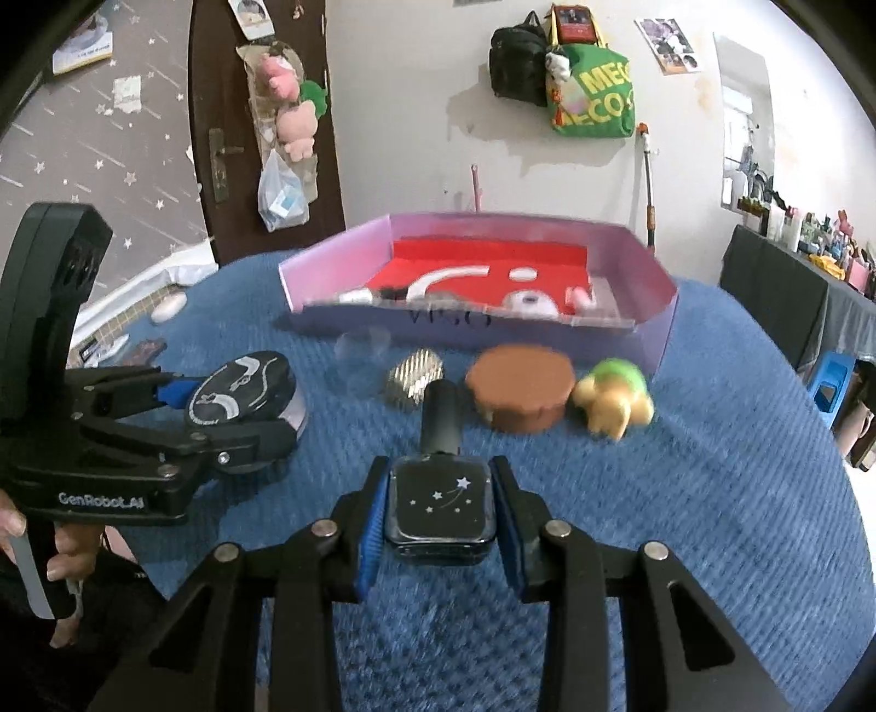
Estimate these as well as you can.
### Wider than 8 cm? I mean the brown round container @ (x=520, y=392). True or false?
false

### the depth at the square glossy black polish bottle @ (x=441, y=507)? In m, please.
0.101 m or so.

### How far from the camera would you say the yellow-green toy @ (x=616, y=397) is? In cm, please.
I'd estimate 15.5 cm.

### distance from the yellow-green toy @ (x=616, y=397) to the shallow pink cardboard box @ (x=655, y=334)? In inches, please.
About 2.9 in.

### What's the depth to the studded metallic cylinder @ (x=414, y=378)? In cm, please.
Its depth is about 19.3 cm.

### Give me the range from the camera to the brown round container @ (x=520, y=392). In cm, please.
Depth: 17.1 cm.

